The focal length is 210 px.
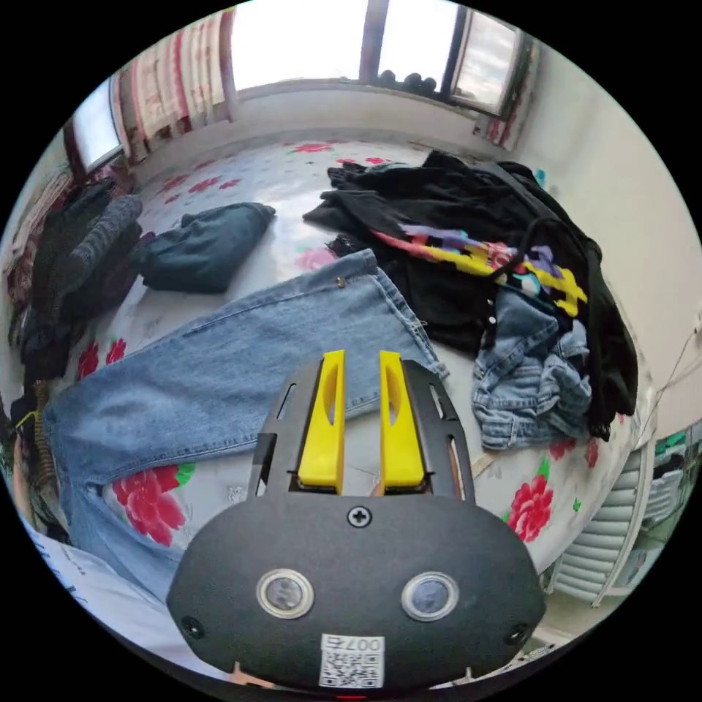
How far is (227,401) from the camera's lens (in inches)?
10.08

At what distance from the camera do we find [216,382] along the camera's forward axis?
0.263 meters

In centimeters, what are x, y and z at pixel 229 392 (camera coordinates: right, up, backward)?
(-17.7, -4.8, -25.9)

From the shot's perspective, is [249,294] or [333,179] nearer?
[249,294]

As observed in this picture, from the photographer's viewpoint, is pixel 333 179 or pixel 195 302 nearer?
pixel 195 302

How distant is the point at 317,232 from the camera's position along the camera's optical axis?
0.413 metres

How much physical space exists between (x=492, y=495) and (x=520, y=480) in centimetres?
6.7

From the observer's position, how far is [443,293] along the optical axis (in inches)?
12.88

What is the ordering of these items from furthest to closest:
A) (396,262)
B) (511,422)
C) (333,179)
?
(333,179) > (396,262) > (511,422)

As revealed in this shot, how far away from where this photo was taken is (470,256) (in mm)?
297

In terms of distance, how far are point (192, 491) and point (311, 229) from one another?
553 mm

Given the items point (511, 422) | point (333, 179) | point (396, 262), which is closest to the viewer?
point (511, 422)

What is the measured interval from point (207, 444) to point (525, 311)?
1.716 feet

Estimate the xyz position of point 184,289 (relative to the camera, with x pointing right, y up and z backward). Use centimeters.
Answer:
(-34.6, 14.0, -32.4)

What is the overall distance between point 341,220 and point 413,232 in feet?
0.541

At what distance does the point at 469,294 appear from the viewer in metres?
0.309

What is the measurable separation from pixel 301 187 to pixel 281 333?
0.547 m

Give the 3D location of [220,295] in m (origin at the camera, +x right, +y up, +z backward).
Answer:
(-0.255, 0.121, -0.335)

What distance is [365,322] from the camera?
1.017 feet

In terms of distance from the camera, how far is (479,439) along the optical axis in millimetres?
269

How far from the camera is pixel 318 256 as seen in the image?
0.383 metres

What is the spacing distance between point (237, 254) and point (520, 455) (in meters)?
0.632

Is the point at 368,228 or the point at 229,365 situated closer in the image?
the point at 229,365
